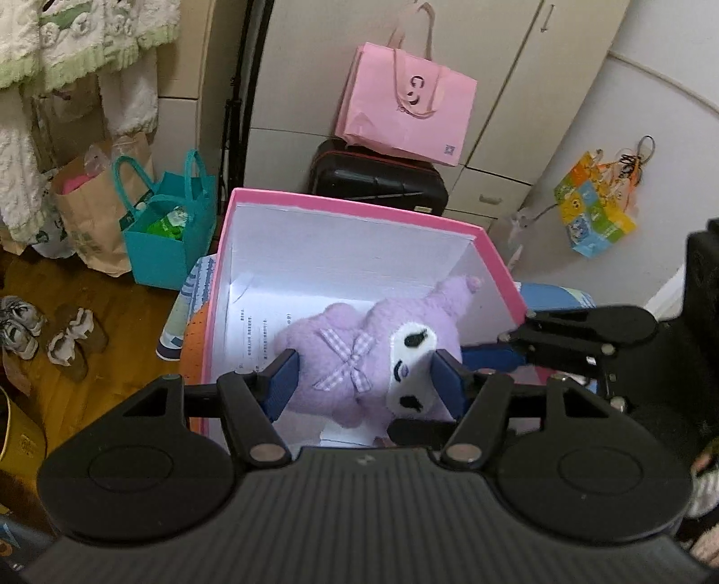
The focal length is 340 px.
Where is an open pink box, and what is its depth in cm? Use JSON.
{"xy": [359, 211], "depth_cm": 24.6}
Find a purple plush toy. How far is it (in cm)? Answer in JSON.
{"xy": [359, 360], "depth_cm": 15.0}
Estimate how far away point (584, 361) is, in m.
0.14
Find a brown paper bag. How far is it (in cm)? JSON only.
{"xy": [94, 211], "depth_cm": 63.6}
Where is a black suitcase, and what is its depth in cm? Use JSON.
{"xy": [377, 180], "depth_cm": 79.7}
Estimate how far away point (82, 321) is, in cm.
76.1
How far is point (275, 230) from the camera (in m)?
0.24
